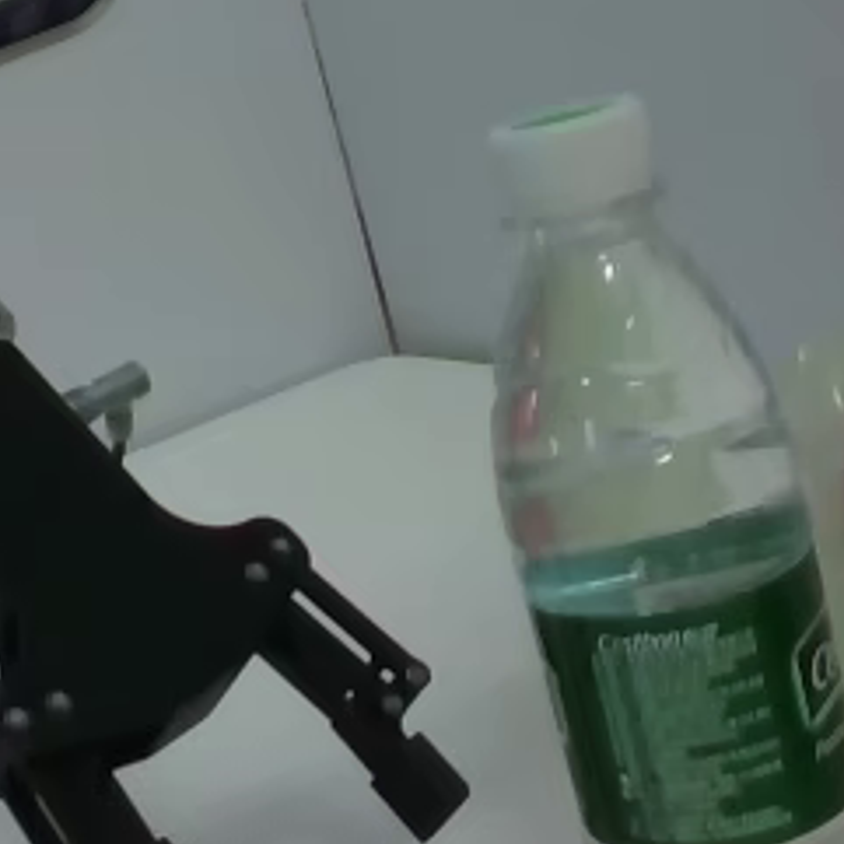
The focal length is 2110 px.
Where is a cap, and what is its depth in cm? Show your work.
Position in the image: (572, 162)
Opposite edges: (501, 180), (650, 139)
Apparent size = sqrt((650 - 501)^2 + (180 - 139)^2) = 155 px
Physical size ≈ 2.9 cm
Depth = focal length * physical size / apparent size = 2110 * 2.9 / 155 = 39.5 cm
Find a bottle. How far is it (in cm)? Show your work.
Position in the image: (649, 499)
Opposite edges: (524, 573), (804, 507)
Apparent size = sqrt((804 - 524)^2 + (573 - 507)^2) = 288 px
Physical size ≈ 5.6 cm
Depth = focal length * physical size / apparent size = 2110 * 5.6 / 288 = 41.0 cm
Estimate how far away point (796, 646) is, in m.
0.416
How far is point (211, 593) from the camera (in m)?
0.447
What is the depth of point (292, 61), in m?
0.986
